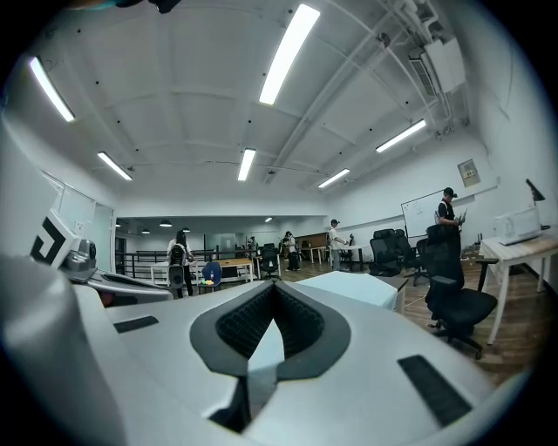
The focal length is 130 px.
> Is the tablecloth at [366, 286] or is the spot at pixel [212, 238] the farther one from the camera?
spot at pixel [212, 238]
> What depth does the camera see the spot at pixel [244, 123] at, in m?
2.38
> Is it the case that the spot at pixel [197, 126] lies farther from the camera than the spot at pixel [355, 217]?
no
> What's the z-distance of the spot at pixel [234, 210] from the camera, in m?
4.15
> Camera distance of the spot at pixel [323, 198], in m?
5.60
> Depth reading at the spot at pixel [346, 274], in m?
1.16
